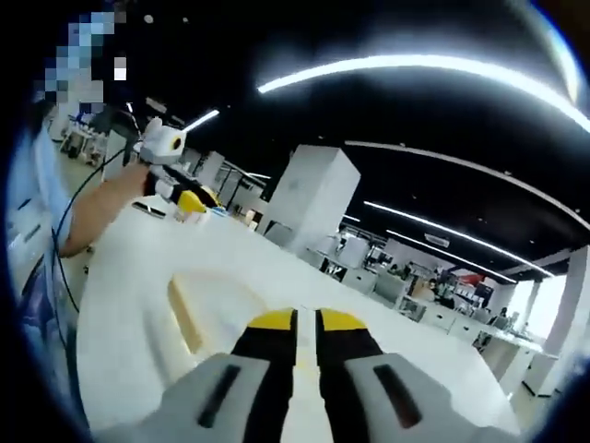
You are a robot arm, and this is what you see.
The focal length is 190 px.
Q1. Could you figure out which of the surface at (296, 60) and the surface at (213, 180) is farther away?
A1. Between the surface at (296, 60) and the surface at (213, 180), the more distant from the lens is the surface at (213, 180).

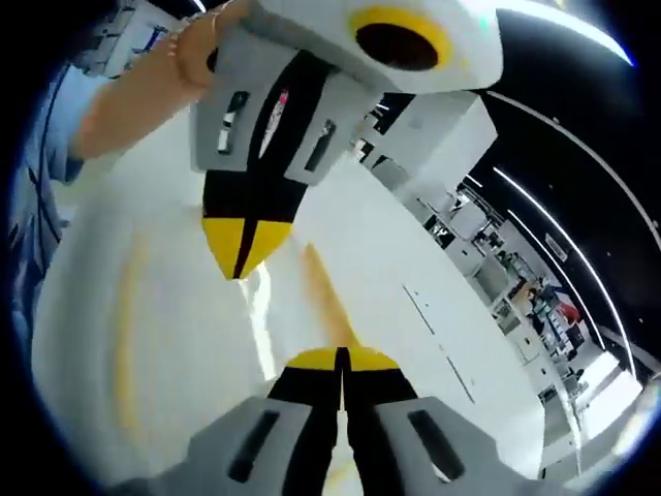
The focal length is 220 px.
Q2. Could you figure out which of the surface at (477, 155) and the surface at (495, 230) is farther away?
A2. Between the surface at (477, 155) and the surface at (495, 230), the more distant from the lens is the surface at (495, 230).

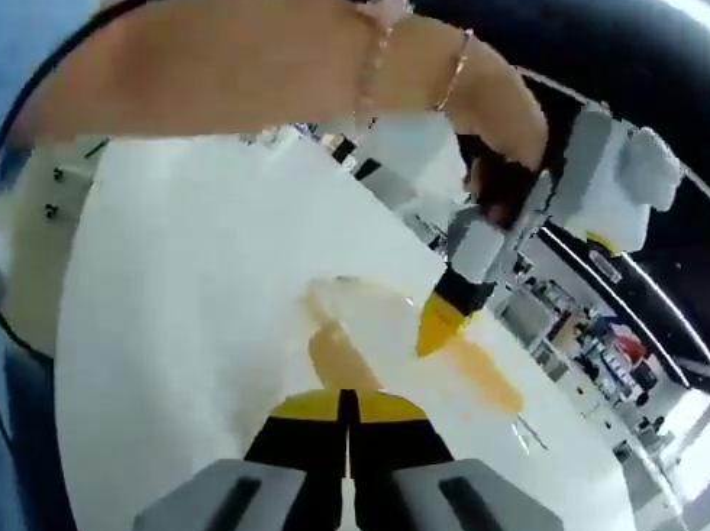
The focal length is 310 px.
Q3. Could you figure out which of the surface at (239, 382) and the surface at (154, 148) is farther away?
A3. Between the surface at (239, 382) and the surface at (154, 148), the more distant from the lens is the surface at (154, 148).

